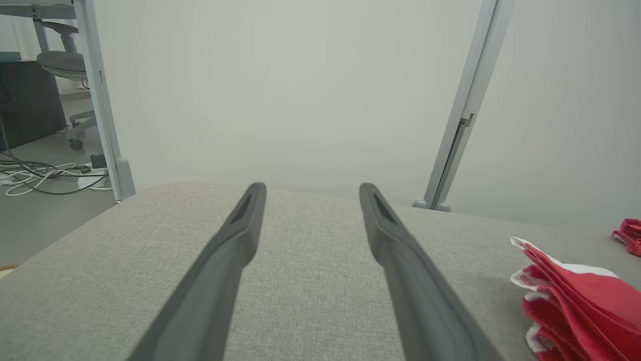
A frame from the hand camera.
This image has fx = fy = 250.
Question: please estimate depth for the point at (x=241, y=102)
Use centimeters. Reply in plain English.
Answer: About 68.7 centimeters.

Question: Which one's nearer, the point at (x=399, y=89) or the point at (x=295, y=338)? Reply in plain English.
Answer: I'd say the point at (x=295, y=338).

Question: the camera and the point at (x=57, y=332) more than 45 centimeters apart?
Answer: nope

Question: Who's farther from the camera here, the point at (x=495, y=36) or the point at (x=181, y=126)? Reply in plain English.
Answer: The point at (x=181, y=126) is further.

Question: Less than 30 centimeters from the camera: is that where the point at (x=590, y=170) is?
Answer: nope

